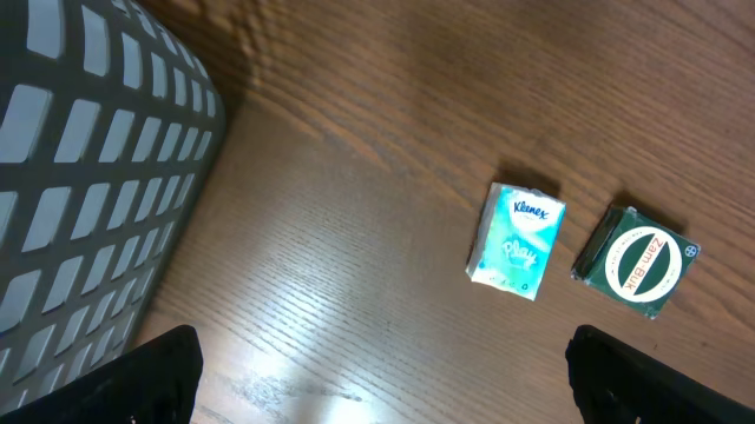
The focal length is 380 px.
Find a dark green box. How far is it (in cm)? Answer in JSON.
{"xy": [635, 259], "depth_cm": 27.7}
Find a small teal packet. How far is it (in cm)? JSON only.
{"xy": [523, 213], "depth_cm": 27.3}
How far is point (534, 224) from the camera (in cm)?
27.5
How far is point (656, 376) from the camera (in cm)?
6.6
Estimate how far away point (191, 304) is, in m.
0.323
